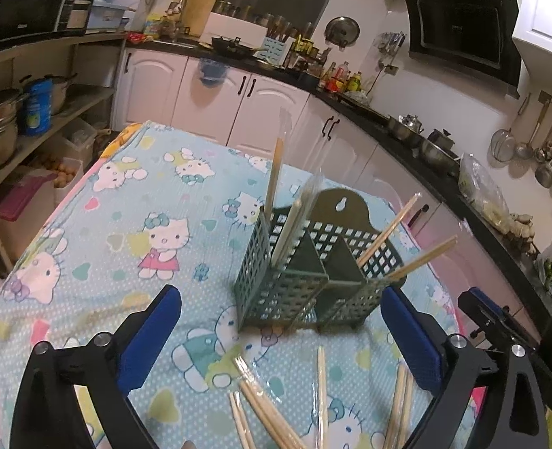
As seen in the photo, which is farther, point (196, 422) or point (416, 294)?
point (416, 294)

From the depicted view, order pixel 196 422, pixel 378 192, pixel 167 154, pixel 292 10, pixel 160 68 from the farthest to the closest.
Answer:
pixel 292 10 → pixel 160 68 → pixel 378 192 → pixel 167 154 → pixel 196 422

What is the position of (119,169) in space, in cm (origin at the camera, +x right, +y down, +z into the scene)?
(-28.6, -9.9, 38.6)

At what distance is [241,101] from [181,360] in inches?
60.72

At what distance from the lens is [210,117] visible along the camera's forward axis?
147.3 centimetres

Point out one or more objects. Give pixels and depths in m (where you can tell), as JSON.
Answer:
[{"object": "green lattice utensil holder", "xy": [312, 270]}, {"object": "blue cartoon-cat cloth", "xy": [150, 214], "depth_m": 0.342}]

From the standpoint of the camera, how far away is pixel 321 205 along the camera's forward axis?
266 mm

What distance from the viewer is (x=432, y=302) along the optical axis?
17.14 inches

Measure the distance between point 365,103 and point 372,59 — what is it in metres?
0.54

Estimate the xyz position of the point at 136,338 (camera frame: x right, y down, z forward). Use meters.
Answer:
(-0.049, 0.040, 0.071)

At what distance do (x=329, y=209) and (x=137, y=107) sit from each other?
156.9 cm

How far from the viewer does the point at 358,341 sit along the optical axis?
304mm

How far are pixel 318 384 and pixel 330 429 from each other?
57mm

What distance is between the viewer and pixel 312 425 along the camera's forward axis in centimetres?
19.6

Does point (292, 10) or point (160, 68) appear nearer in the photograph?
point (160, 68)

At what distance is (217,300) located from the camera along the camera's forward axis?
0.924ft

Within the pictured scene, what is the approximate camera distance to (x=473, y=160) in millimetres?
543

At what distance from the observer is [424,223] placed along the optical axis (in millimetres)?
665
